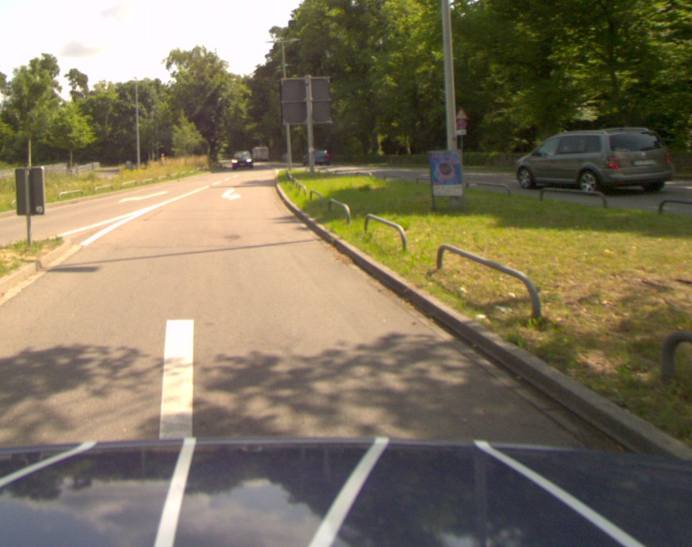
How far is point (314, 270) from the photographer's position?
8173mm

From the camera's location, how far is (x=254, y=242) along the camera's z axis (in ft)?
34.3

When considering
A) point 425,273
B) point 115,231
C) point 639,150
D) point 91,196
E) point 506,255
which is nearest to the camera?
point 425,273

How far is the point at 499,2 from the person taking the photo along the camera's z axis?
28.3 m

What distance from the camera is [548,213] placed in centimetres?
1243

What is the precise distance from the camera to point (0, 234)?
11.4m

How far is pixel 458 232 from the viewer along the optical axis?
9.92 m

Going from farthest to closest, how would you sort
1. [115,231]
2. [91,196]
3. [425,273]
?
1. [91,196]
2. [115,231]
3. [425,273]

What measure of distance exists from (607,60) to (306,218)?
20880mm

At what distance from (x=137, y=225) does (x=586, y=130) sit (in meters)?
52.0

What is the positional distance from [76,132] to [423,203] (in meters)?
25.0

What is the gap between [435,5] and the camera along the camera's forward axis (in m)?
31.9

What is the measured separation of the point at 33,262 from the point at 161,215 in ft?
23.1

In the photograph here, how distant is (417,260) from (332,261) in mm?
1338

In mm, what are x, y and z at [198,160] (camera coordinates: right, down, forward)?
(-13743, -10135, 51065)

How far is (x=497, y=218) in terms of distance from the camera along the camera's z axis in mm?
11632

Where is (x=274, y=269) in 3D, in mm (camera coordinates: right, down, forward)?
(-1055, -41, 8218)

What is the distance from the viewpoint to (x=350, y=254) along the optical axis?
28.8 feet

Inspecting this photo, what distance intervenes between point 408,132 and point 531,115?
1956cm

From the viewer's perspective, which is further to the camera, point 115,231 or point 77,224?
point 77,224

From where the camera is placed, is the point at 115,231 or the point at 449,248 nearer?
the point at 449,248

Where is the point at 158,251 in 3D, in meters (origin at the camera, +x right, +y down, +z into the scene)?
(-3.13, -0.29, 9.19)

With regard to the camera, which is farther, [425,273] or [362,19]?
[362,19]
